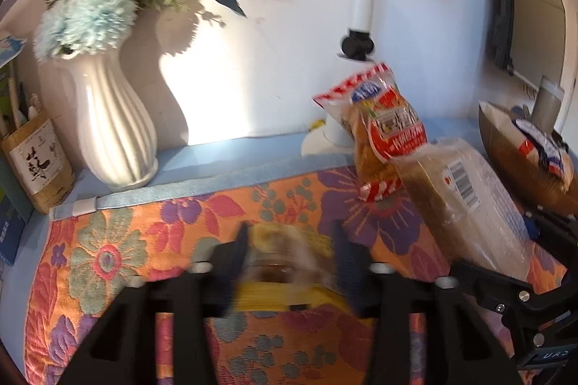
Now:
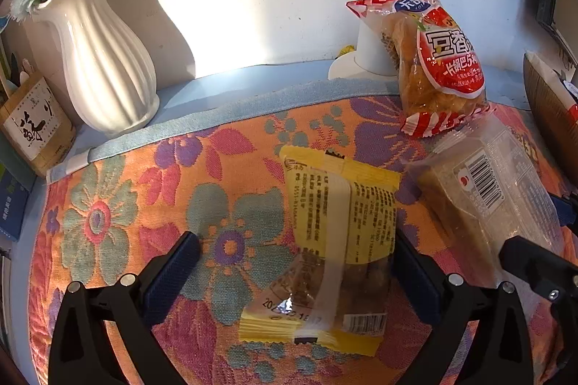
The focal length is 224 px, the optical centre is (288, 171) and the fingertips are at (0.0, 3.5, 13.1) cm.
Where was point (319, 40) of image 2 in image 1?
[294, 116]
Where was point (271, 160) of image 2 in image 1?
[257, 222]
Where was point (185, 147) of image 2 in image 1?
[187, 208]
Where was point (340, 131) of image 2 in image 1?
[310, 199]
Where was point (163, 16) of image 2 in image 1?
[164, 85]
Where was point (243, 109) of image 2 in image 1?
[233, 179]
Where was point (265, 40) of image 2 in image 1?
[250, 116]
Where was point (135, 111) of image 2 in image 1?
[139, 171]
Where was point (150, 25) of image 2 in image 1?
[153, 93]
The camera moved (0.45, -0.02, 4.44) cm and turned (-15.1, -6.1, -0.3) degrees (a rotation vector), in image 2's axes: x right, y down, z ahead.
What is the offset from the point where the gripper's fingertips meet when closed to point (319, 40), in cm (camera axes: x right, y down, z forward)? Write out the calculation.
Match in image 1: (294, 116)
Lens distortion: too large to triangulate
Depth ≈ 22.9 cm
Right of the camera ≈ 3.6 cm
Down from the camera ≈ -15.4 cm
From the fingertips = (right, down, depth) − fingertips = (3.6, -15.4, 22.9) − (0.0, 3.5, 13.1) = (3.6, -18.9, 9.8) cm
Between the fingers? no
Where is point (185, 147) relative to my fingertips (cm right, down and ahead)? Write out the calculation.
Match in image 1: (187, 208)
Lens distortion: small
Without the rotation = (187, 208) rotated by (15.1, 6.1, 0.3) degrees = (215, 148)
Parallax in x = 215 − 185 = 30 px
Pixels from centre = 215 − 288 = -73 px
Depth = (focal length × move right − pixels from centre × move ahead) / parallax = (224 × 0.45 − (-73) × 4.44) / 30 = (100.8 − (-324.12)) / 30 = 424.92 / 30 = 14.2 cm
Right of the camera ≈ -7.1 cm
Down from the camera ≈ -1.6 cm
From the fingertips = (right, down, depth) − fingertips = (-7.1, -1.6, 14.2) − (0.0, 3.5, 13.1) = (-7.1, -5.1, 1.1) cm
Between the fingers? no
